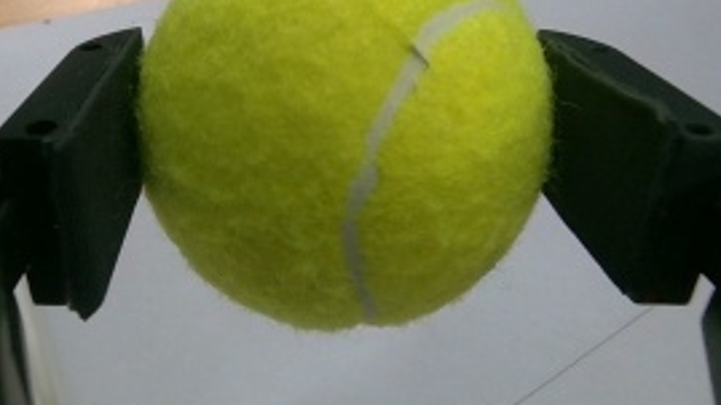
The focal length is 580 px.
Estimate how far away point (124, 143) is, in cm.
8.8
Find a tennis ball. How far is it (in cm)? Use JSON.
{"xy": [344, 105], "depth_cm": 6.3}
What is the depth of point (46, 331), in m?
0.229
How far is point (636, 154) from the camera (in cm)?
7.8
